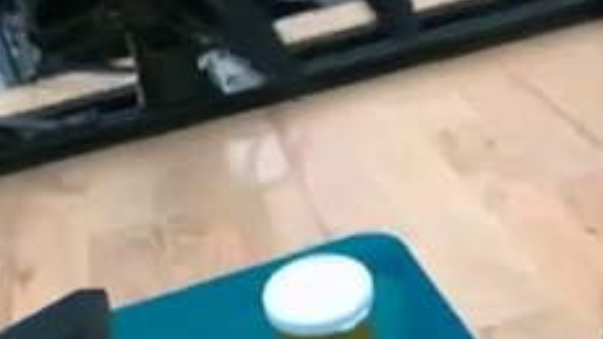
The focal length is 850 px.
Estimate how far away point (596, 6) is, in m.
0.686
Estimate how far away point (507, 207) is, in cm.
48.7
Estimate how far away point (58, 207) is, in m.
0.589
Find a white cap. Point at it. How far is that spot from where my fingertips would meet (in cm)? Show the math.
Where the fingertips would meet: pixel (357, 319), depth ≈ 10.9 cm
White cap: pixel (319, 288), depth ≈ 34.3 cm
Ahead = object depth − fingertip depth = 34.3 − 10.9 = 23.4 cm
Right of the fingertips ≈ 0.8 cm
Down from the fingertips ≈ 2.7 cm
Total distance = √(ahead² + right² + down²) = √(23.4² + 0.8² + 2.7²) = 23.6 cm
